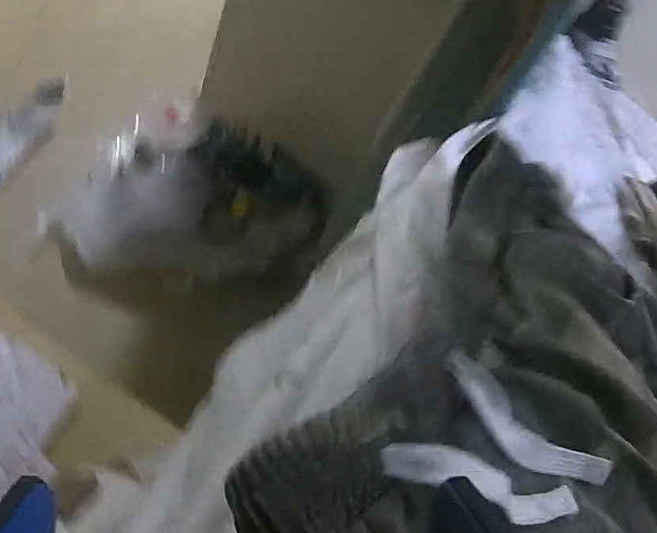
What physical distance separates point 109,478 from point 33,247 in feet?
1.622

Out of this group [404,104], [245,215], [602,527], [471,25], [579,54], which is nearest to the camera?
[602,527]

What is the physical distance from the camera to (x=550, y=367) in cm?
21.9

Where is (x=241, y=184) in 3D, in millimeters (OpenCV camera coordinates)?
(-130, -129, 742)

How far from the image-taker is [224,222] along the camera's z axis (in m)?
0.745

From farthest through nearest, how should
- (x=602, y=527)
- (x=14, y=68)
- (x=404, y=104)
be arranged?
(x=14, y=68) > (x=404, y=104) > (x=602, y=527)

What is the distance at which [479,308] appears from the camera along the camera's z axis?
22.0cm

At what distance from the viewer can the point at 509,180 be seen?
0.295m

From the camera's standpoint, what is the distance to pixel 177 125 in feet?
2.725

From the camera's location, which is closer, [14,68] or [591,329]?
[591,329]

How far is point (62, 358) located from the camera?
1.544ft

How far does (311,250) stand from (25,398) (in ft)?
1.641

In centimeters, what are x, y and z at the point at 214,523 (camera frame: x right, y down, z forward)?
(-3.9, 9.1, 15.4)

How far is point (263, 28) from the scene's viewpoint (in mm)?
708

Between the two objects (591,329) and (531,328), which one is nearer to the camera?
(531,328)

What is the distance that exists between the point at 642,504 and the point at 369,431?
20.4cm

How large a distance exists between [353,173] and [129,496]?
59.6 centimetres

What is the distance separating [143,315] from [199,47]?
85.1cm

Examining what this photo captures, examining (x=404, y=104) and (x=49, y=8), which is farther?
(x=49, y=8)

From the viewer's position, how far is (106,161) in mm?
771

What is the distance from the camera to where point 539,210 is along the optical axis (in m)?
0.295

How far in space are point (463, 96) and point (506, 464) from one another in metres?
0.337

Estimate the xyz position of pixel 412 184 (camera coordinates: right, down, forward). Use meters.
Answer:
(0.061, -0.059, 0.349)
